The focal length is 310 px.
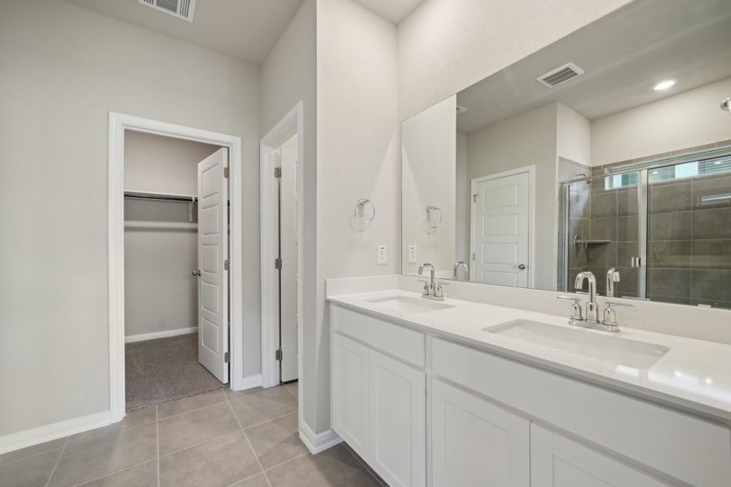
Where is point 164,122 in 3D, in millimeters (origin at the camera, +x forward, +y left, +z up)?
(2367, 1526, 916)

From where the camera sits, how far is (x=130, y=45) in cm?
225

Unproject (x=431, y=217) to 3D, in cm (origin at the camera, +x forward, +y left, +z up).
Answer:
(203, -43, 17)

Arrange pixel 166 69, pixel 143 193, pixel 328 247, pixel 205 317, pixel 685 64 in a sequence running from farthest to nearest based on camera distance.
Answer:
pixel 143 193, pixel 205 317, pixel 166 69, pixel 328 247, pixel 685 64

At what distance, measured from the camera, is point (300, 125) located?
6.62ft

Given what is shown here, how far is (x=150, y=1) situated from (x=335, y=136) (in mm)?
1503

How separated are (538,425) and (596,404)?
0.18 meters

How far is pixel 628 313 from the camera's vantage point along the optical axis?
118cm

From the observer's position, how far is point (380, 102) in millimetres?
2164

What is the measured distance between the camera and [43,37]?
1981 millimetres

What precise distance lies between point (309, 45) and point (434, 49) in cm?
79

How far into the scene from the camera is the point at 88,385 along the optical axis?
210 centimetres

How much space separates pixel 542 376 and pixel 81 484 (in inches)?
89.9

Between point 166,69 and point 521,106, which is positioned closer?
point 521,106

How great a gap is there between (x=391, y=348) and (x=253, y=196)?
1930mm

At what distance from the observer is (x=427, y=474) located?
49.3 inches

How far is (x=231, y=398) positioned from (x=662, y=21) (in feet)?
10.8

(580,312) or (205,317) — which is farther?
(205,317)

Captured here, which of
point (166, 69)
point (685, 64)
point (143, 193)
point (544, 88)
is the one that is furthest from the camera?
point (143, 193)

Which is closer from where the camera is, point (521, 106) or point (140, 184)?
point (521, 106)

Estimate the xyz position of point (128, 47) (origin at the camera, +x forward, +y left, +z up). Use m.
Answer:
(2.25, 1.71, 1.42)

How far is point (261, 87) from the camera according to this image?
9.07 ft

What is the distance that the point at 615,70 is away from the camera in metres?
1.23
